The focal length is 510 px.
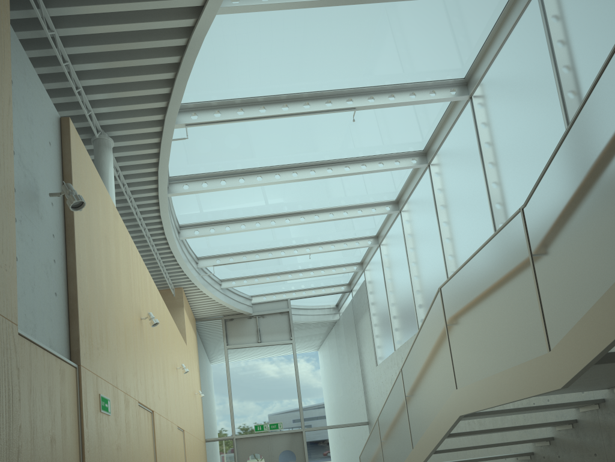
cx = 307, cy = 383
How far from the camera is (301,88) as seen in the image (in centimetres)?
669

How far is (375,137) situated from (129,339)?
5.22 meters

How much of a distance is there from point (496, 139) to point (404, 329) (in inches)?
190

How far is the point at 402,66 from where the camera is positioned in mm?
6633

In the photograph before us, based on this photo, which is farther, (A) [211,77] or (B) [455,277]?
(A) [211,77]

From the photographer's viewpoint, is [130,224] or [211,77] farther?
[130,224]

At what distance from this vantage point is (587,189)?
2.80m

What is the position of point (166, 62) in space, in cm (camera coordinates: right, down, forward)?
(-145, -328, 521)

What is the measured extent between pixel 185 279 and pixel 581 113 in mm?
9692

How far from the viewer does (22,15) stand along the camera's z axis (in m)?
4.41

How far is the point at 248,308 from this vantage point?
1493 centimetres

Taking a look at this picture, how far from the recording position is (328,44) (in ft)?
19.8

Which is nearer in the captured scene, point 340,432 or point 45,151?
point 45,151

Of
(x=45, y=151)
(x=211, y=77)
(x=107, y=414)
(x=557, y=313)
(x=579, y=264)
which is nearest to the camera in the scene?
(x=579, y=264)

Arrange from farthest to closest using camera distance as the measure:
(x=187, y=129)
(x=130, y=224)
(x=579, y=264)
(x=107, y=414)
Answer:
(x=130, y=224)
(x=187, y=129)
(x=107, y=414)
(x=579, y=264)

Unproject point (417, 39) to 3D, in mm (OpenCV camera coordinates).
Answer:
(1335, -4190, 6214)

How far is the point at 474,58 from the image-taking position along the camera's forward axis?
6.75 meters

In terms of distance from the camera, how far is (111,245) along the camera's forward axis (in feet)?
17.0

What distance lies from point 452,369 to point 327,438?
10089mm

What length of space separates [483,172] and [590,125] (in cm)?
461

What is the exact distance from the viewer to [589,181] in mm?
2779

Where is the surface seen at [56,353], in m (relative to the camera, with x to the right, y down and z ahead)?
(-1.67, -0.20, 3.39)

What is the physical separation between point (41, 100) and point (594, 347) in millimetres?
4103
